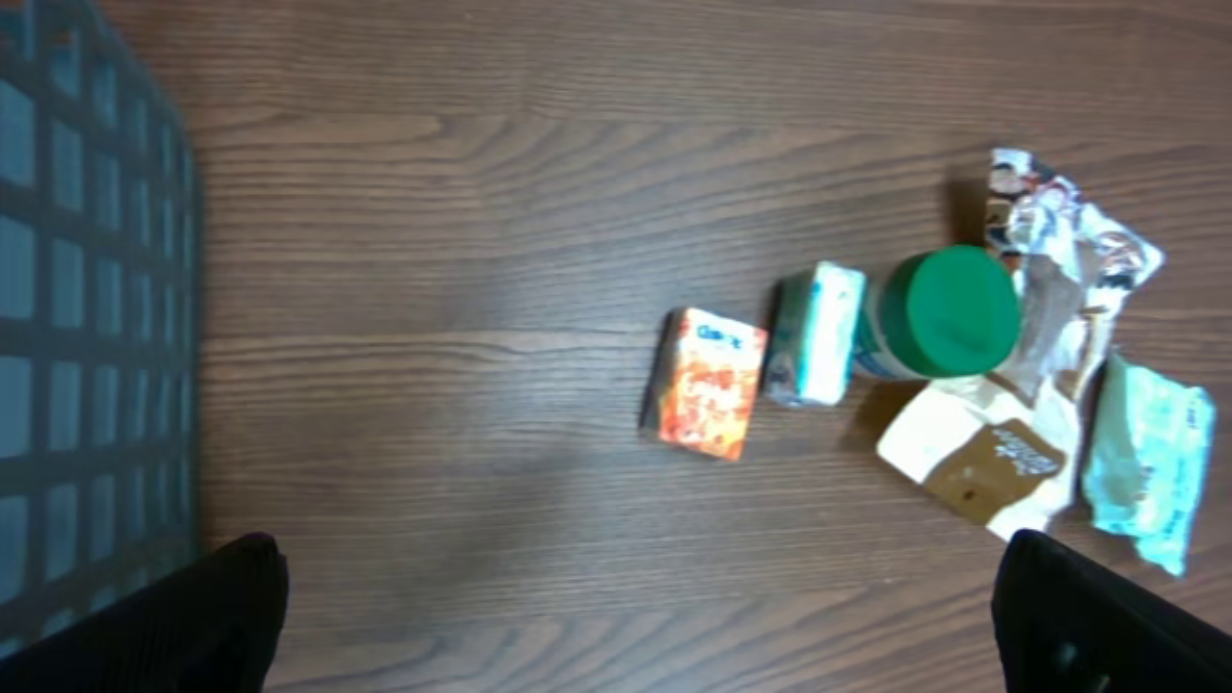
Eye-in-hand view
(1) How wide do my fingers need to spread to hold the round green lid at (951, 299)? Use metres.
Solution: 0.068 m.
(2) Between the pale green packet at (1144, 472) and the round green lid at (951, 299), which is at greater depth?
Solution: The pale green packet.
